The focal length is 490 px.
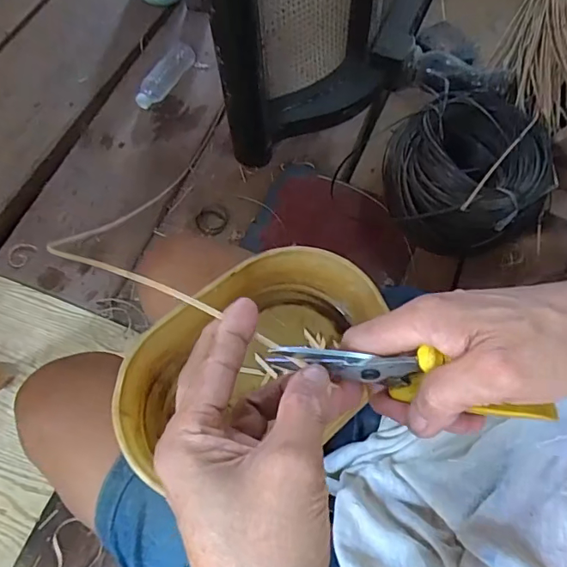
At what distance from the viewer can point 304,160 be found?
1.034 metres

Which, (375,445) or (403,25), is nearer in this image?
(375,445)

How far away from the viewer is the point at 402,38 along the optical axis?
1.027m

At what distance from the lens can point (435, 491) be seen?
322 mm

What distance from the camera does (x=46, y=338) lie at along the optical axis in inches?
33.95

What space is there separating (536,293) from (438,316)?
48 mm

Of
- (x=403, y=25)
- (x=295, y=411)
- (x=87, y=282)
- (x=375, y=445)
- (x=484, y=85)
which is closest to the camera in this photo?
(x=295, y=411)

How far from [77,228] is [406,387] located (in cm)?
86.7

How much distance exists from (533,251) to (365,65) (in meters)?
0.522

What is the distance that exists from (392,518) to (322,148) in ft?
2.800

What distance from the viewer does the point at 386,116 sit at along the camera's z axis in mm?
1096

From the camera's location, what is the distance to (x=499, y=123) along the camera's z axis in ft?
2.971

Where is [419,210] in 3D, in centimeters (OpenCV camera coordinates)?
(22.7, -12.2, 81.5)

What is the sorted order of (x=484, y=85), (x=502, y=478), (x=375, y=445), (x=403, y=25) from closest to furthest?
(x=502, y=478) → (x=375, y=445) → (x=484, y=85) → (x=403, y=25)

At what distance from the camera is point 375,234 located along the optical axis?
3.000 ft

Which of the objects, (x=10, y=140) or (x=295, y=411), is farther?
(x=10, y=140)

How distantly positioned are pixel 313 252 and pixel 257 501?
7.69 inches

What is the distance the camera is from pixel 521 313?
0.728 ft

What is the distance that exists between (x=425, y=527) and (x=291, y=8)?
2.903 feet

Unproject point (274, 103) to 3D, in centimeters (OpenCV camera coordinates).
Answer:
(-1.9, -37.1, 100.9)

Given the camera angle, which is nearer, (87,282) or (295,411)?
(295,411)

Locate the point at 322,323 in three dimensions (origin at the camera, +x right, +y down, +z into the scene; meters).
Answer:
(0.030, 0.031, 0.380)

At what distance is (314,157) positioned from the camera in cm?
104.3
